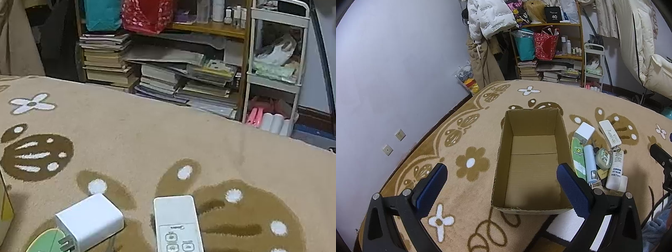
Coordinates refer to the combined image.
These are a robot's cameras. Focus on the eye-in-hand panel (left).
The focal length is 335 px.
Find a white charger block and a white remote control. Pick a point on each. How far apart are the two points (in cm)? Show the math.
White charger block: at (90, 228), depth ≈ 35.4 cm
White remote control: at (179, 238), depth ≈ 34.8 cm
Difference across the image ≈ 9.6 cm
Depth difference = 35.4 − 34.8 = 0.6 cm
Distance = √(difference across the image² + depth difference²) = √(9.6² + 0.6²) = 9.6 cm
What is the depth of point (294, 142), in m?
0.501
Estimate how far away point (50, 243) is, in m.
0.359
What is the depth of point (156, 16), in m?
1.030
